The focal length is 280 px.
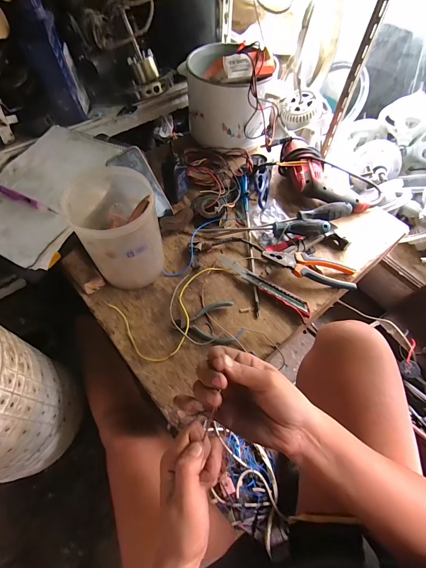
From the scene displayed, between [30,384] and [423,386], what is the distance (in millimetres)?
836

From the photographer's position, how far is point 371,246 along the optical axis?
62.2 cm

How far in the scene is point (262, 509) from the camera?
623mm

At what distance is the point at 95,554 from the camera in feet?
1.923

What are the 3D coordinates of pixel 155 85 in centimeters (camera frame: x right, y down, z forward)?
(-13.7, -47.3, 66.8)

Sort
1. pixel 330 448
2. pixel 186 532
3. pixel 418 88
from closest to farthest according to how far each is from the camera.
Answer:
pixel 186 532
pixel 330 448
pixel 418 88

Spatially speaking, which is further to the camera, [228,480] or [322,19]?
[322,19]

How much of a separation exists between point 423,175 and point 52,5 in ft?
3.510

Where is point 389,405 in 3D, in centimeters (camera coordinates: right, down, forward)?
(23.3, 16.1, 37.2)

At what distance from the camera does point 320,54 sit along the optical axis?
3.110ft

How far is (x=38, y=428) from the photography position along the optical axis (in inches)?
20.01

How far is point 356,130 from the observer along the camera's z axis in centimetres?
89.0

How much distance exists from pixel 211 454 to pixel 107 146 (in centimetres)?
58.6

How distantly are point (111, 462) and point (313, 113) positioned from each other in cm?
98.4

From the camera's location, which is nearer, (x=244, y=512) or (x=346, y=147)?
(x=244, y=512)

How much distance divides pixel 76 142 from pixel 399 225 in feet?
2.443

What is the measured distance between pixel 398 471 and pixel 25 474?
668 mm

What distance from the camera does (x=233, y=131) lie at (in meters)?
0.686

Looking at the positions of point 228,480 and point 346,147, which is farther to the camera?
point 346,147

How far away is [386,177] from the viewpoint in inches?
31.32

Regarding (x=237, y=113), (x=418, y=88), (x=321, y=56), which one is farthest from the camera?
(x=321, y=56)

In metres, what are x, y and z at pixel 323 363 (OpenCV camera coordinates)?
(0.162, 0.118, 0.414)

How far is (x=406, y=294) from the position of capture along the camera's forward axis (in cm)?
73.1
